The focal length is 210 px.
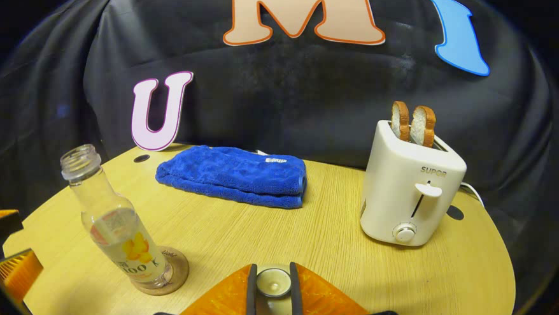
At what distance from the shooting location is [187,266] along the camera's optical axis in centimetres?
22.2

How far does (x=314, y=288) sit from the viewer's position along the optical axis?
3.90 inches

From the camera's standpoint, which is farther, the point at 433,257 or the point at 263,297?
the point at 433,257

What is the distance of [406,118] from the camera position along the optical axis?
270mm

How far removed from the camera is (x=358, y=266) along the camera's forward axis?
23.0cm

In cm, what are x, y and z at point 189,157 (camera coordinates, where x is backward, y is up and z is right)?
(-48.1, 0.4, -22.8)

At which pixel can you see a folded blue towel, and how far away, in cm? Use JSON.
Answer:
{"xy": [236, 177], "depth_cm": 40.2}

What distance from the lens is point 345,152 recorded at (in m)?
0.510

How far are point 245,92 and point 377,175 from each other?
420 mm

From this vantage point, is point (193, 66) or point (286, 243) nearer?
point (286, 243)

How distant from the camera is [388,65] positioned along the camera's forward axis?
0.375 meters

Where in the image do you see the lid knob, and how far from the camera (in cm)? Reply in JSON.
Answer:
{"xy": [272, 282], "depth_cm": 11.9}

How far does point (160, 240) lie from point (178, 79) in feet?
1.790

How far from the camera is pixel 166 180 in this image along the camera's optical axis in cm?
42.6

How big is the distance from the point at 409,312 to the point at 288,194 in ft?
0.992

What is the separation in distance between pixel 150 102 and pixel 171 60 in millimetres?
209

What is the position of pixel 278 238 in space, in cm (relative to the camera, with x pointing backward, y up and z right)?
(-29.0, -14.1, -0.1)

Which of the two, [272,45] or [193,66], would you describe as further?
[193,66]

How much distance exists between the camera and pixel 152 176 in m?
0.471

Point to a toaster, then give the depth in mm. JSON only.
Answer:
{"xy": [410, 185], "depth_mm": 216}
